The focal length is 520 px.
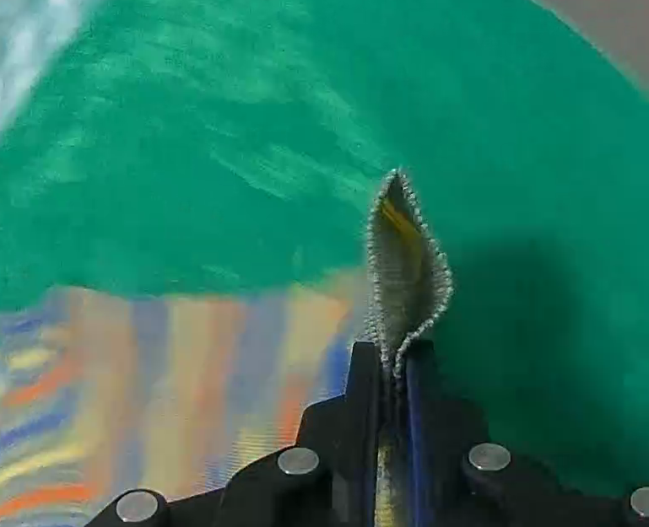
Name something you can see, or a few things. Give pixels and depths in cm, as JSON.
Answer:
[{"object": "green bedspread", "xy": [229, 84], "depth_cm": 34.3}]

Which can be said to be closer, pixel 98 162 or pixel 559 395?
pixel 559 395

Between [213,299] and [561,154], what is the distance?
0.570 feet

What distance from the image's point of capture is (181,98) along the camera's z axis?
38.2cm

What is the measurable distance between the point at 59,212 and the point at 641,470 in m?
0.480

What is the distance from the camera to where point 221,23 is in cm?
40.8

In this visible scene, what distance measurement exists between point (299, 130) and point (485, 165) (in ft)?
0.369

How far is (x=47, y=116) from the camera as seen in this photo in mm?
653

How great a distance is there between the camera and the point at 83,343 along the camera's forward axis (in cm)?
31.5

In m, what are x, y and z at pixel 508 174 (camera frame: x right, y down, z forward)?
(0.071, -0.035, 0.193)

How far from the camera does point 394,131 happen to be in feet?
0.774

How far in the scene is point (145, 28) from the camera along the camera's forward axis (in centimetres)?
54.4

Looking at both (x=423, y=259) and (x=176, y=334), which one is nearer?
(x=423, y=259)

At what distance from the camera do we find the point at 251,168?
285mm

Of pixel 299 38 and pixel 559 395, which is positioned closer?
pixel 559 395

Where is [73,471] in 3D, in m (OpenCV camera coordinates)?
(-0.157, 0.129, 0.277)

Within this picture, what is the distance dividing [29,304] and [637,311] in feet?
1.424

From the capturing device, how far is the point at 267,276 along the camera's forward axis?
0.794ft
